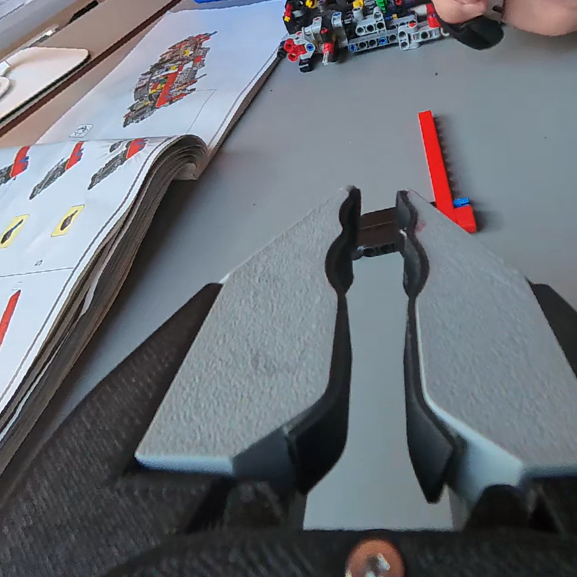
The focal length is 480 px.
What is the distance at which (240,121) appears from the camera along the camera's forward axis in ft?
1.178

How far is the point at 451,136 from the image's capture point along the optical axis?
259mm

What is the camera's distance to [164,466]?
71mm

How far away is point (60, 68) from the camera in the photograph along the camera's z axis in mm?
559

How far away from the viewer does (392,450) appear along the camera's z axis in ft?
0.575

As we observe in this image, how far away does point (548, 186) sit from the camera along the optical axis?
0.211 m

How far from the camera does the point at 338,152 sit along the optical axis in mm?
291

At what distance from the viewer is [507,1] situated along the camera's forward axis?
0.238 metres

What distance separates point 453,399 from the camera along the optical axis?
0.232 ft
